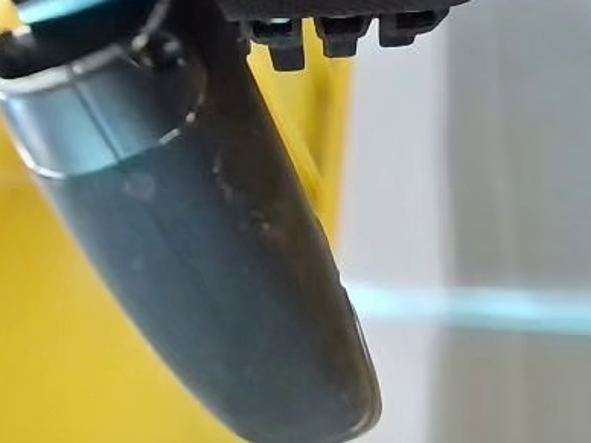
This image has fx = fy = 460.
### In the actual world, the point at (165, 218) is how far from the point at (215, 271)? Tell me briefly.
It's about 1 cm.

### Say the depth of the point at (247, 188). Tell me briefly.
Somewhere near 6 cm.

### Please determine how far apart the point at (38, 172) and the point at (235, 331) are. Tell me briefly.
4 cm or so.

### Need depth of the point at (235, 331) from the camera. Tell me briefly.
I'd say 7 cm.

